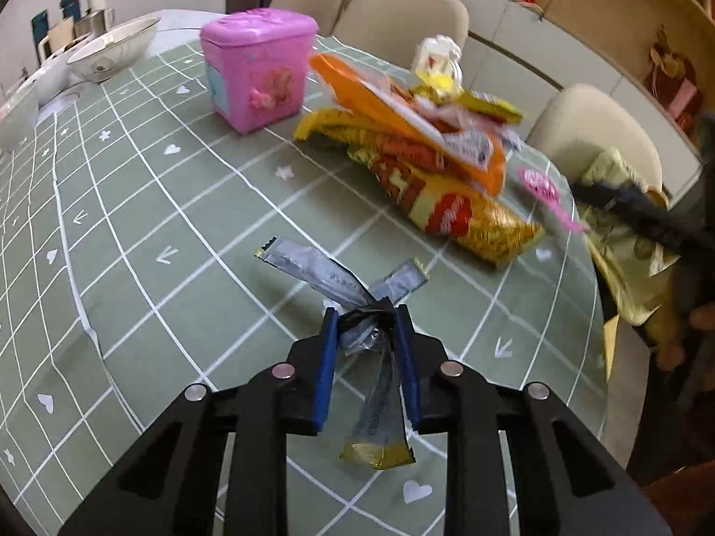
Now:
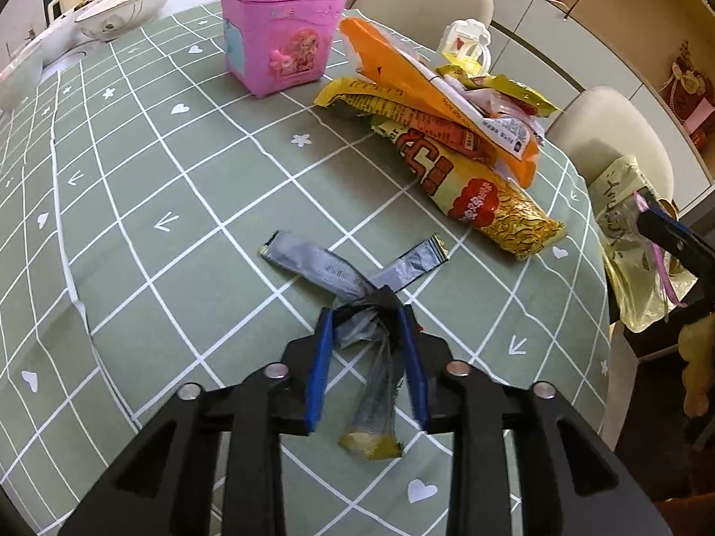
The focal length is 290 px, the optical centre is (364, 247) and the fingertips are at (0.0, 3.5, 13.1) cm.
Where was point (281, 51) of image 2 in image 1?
[260, 90]
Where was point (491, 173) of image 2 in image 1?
[463, 186]
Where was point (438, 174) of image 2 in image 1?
[411, 193]
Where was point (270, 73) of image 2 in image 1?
[251, 112]
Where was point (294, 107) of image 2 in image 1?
[276, 141]
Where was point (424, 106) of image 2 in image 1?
[394, 131]
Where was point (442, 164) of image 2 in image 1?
[414, 183]
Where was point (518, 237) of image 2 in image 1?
[494, 244]
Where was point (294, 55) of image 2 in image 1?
[272, 93]
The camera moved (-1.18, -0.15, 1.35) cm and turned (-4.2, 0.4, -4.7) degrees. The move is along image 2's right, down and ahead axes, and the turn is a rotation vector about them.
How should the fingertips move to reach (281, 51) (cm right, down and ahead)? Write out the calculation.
In image 1: (260, 90)
Lens distortion: noticeable, but triangulation still works here
Corrected for the turn = (260, 90) rotated by (4.2, -0.4, 4.7) degrees = (268, 52)
Shift in x = 268 - 281 = -13 px
Pixels from centre = 268 - 364 = -96 px
Depth = (focal length · move right - pixels from centre · move ahead) / shift = (290 · (-1.18) - (-96) · 1.35) / (-13) = (-342.2 - (-129.6)) / (-13) = -212.6 / (-13) = 16.4 cm
Right of the camera ≈ -5.8 cm
Down from the camera ≈ -13.9 cm
From the fingertips = (right, down, depth) - fingertips = (-5.8, -13.9, 16.4) - (0.0, 3.5, 13.1) = (-5.8, -17.4, 3.3) cm
Would the fingertips close on that exact spot? no
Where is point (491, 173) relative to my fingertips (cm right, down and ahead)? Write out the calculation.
In image 1: (463, 186)
Lens distortion: too large to triangulate
Depth by eye ≈ 16.9 cm
Right of the camera ≈ 8.2 cm
Down from the camera ≈ -4.7 cm
From the fingertips = (right, down, depth) - fingertips = (8.2, -4.7, 16.9) - (0.0, 3.5, 13.1) = (8.2, -8.2, 3.8) cm
Would the fingertips close on that exact spot? no
